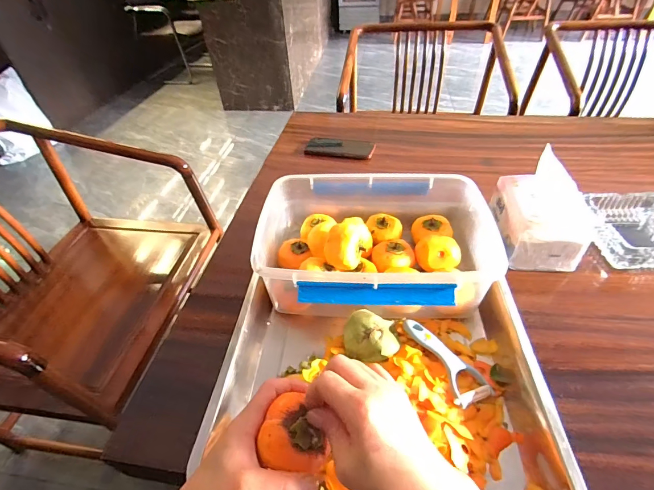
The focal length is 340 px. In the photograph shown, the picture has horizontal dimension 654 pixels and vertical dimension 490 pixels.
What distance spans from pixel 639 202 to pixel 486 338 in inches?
15.78

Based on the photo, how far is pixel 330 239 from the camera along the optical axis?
44.0 centimetres

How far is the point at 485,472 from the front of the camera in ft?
1.097

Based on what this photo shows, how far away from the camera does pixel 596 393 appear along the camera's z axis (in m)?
0.383

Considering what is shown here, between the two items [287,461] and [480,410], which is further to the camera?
[480,410]

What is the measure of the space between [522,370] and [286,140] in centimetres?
71.0

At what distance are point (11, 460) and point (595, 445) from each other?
147.3cm

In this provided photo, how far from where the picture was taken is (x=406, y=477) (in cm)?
22.3

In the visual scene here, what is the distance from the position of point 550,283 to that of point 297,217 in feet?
1.354

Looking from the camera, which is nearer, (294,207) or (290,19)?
(294,207)

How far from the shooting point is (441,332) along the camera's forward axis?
44.5 centimetres

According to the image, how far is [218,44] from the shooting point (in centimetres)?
242.7

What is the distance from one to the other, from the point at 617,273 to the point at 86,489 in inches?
56.70

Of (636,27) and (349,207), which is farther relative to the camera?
(636,27)

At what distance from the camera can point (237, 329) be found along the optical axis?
0.419 m

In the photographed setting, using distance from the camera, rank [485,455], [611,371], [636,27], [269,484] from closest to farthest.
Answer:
[269,484], [485,455], [611,371], [636,27]

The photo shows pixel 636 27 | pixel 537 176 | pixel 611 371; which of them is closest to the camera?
pixel 611 371

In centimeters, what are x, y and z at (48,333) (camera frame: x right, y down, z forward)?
(-71.0, 22.6, 87.9)

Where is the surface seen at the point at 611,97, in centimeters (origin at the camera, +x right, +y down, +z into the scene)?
(119.2, -62.1, 144.7)

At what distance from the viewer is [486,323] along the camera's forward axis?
450 millimetres

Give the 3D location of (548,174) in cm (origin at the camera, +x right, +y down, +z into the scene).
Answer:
(33.4, -10.6, 52.0)

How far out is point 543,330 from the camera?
1.485ft

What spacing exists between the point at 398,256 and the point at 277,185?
21.1 centimetres
